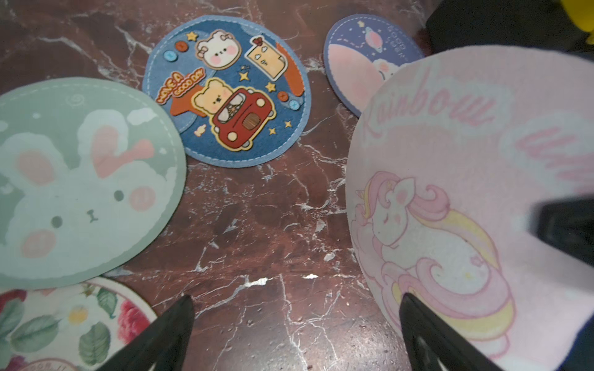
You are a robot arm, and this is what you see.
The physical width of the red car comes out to 48 millimetres.
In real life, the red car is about 74 millimetres long.
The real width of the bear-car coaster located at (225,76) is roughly 168 millimetres.
